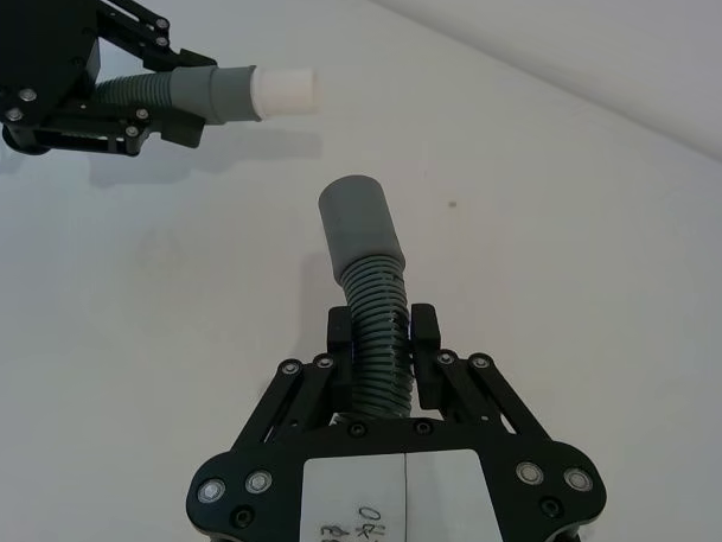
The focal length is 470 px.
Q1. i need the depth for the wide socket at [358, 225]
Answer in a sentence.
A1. Judging by eye, the wide socket at [358, 225] is 18.6cm from the camera.

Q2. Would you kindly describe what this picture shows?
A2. Two black robotic grippers each hold a grey ribbed hose with a smooth end above a plain pale surface, and one of the hoses has a white tip.

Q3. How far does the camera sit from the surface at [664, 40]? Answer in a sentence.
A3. Seen from the camera, the surface at [664, 40] lies at a depth of 29.9cm.

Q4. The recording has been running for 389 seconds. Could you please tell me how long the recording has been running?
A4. 389 seconds.

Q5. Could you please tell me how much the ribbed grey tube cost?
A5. Sorry, I can't tell its price.

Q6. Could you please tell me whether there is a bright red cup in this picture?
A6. No, there is no bright red cup in the picture.

